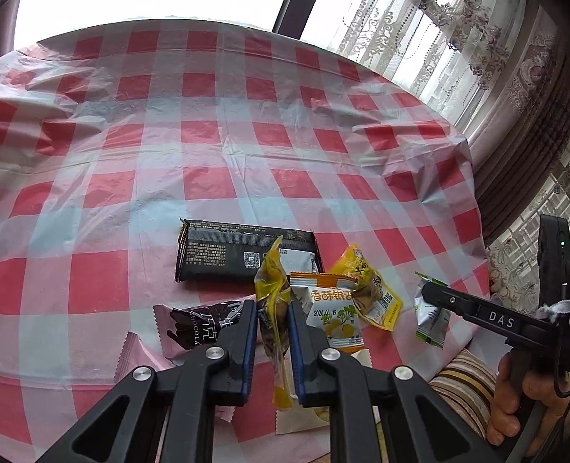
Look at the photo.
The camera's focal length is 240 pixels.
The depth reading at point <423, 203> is 39.7 centimeters.
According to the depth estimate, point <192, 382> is 5.8 centimeters from the camera.
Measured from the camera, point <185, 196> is 23.1 centimeters away.
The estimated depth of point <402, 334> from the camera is 21.4 centimeters.
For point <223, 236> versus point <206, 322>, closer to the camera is point <206, 322>.
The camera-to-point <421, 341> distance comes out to 21.7 centimeters.
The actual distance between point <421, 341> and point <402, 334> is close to 3.2 centimeters.
